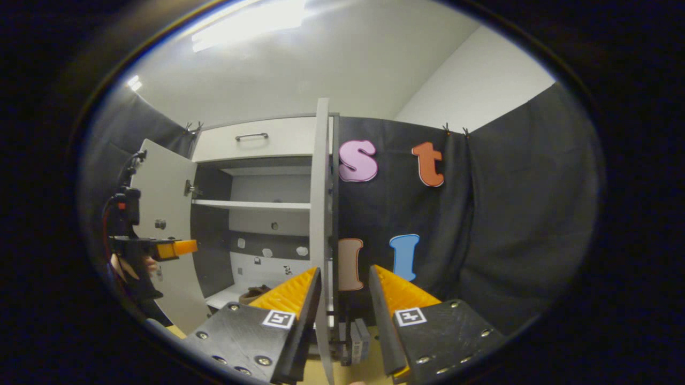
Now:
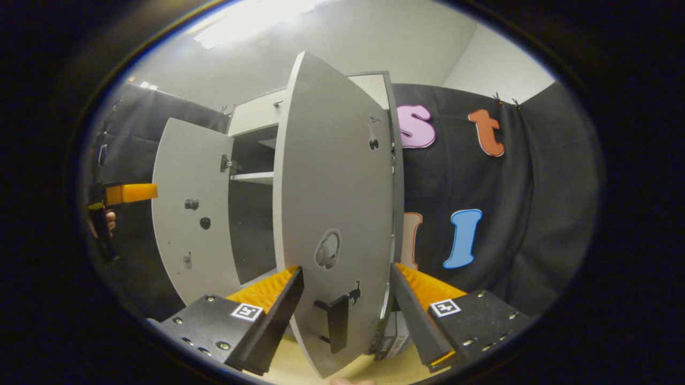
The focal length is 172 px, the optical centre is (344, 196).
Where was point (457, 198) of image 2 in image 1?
[395, 225]
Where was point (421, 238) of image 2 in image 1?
[362, 260]
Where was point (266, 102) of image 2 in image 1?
[229, 134]
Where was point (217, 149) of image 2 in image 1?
[182, 174]
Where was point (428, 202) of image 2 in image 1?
[367, 229]
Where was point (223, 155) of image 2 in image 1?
[187, 180]
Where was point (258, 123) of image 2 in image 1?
[221, 154]
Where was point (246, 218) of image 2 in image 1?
[205, 240]
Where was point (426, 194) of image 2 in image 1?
[365, 222]
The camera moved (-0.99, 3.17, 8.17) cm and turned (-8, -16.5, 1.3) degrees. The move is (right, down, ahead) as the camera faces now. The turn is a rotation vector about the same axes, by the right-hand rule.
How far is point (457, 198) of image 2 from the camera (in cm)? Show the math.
In image 1: (395, 225)
Lens distortion: too large to triangulate
Depth by eye ≈ 55.1 cm
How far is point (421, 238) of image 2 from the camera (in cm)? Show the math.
In image 1: (362, 260)
Lens distortion: too large to triangulate
Depth by eye ≈ 58.5 cm
